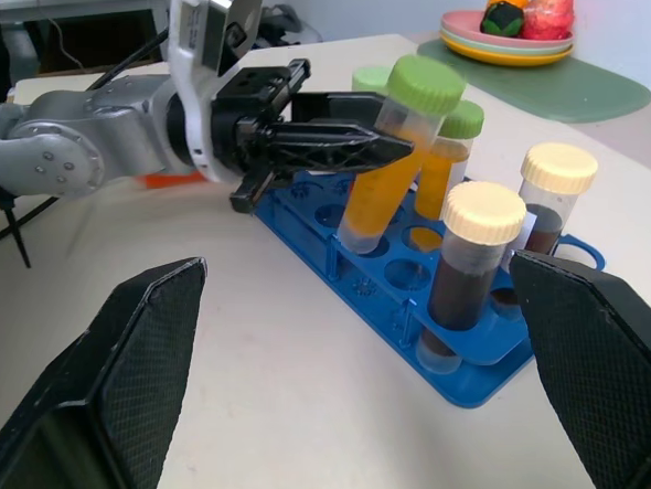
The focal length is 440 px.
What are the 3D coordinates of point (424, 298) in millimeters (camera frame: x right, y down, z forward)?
(54, 30, 241)

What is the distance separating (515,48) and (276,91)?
1.678 feet

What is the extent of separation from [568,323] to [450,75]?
18.3 cm

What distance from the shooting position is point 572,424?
0.256 ft

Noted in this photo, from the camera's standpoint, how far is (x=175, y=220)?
359 millimetres

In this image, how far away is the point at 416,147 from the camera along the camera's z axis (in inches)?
9.07

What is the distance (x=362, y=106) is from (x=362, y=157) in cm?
6.5

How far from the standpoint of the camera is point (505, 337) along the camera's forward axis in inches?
8.87

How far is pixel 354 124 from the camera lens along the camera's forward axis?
8.62 inches

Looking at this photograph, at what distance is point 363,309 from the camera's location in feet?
0.953

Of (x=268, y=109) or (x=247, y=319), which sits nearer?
(x=268, y=109)

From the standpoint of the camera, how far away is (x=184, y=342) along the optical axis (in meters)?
0.085

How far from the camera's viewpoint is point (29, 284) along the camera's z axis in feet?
0.993

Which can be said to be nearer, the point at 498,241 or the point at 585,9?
the point at 498,241

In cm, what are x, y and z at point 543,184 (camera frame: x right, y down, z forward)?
(10.9, -3.0, 21.9)

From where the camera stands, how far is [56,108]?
0.251 metres

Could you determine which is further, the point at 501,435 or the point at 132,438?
the point at 501,435

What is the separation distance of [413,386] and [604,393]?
0.192 meters

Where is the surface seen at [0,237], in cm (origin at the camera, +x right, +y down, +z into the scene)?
(-25.8, -0.5, 33.7)

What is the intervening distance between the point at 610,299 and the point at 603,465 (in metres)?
0.026

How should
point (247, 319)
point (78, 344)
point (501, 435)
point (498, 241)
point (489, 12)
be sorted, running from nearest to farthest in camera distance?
point (78, 344) < point (498, 241) < point (501, 435) < point (247, 319) < point (489, 12)

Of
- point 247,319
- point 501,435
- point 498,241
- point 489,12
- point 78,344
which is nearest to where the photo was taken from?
point 78,344

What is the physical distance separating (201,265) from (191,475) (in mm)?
163
